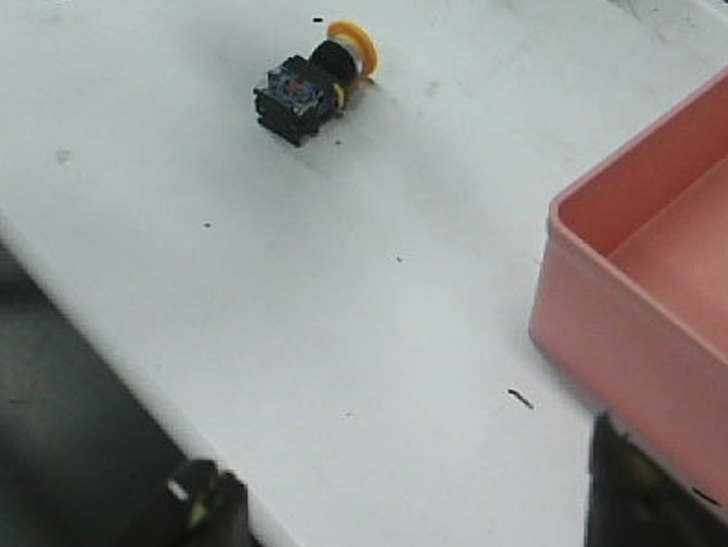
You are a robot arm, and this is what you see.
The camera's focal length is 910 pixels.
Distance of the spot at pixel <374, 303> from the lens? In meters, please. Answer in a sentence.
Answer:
The camera sees the spot at pixel <374, 303> at a depth of 0.480m.
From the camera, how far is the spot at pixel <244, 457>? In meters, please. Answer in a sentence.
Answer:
From where the picture was taken, the spot at pixel <244, 457> is about 0.428m away.
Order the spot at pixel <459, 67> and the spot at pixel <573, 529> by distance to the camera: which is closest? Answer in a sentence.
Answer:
Comparing the spot at pixel <459, 67> and the spot at pixel <573, 529>, the smaller distance from the camera belongs to the spot at pixel <573, 529>.
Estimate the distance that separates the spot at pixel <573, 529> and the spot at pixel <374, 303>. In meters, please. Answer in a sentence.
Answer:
The distance of the spot at pixel <573, 529> from the spot at pixel <374, 303> is about 0.150m.
